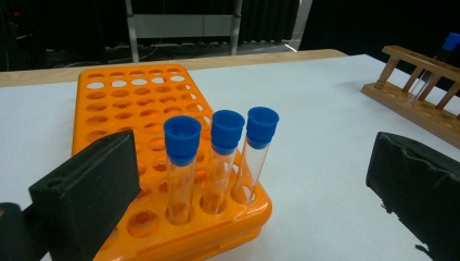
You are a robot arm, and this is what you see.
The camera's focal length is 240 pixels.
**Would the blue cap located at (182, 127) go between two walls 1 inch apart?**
Yes.

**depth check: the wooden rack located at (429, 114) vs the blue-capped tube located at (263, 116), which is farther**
Comparing the blue-capped tube located at (263, 116) and the wooden rack located at (429, 114), the more distant object is the wooden rack.

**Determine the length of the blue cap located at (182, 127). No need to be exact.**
The physical length of the blue cap located at (182, 127) comes to roughly 1 inch.

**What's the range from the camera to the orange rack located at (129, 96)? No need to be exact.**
Seen from the camera, the orange rack located at (129, 96) lies at a depth of 10 inches.

